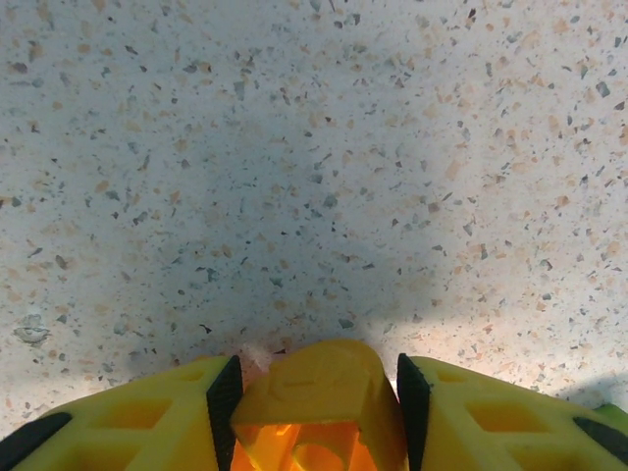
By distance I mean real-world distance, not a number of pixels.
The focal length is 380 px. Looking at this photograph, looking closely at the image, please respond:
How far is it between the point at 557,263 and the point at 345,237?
0.067 metres

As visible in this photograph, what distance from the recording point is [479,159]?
10.5cm

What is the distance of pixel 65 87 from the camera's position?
87 millimetres

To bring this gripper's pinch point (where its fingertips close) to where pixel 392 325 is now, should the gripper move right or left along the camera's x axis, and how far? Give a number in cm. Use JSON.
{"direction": "right", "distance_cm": 2.2}

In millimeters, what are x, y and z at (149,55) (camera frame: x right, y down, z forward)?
(-38, -42, 88)

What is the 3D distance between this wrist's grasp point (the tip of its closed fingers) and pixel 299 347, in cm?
1.6

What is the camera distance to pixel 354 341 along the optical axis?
0.107 m

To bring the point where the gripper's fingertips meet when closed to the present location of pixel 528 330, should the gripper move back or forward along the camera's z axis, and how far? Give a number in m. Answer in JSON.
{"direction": "forward", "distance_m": 0.026}

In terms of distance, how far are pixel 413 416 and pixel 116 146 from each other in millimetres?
91

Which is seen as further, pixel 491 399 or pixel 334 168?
pixel 334 168

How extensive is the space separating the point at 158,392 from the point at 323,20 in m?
0.090

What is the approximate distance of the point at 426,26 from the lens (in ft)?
0.316

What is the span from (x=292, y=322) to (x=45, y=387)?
0.219ft

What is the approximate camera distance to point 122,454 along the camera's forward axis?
58 mm

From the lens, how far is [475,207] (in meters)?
0.108

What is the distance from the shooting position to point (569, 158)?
11.0 cm

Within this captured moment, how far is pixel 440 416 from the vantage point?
0.211 ft

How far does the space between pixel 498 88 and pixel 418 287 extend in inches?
2.31

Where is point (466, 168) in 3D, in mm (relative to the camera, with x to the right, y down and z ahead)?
(42, -18, 105)

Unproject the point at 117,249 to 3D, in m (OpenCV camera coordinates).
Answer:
(-0.049, 0.004, 0.095)

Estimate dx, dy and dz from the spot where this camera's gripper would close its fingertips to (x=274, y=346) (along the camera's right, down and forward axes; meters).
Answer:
(-0.012, -0.003, 0.014)

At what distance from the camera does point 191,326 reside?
10.2 cm

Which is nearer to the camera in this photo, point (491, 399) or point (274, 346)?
point (491, 399)
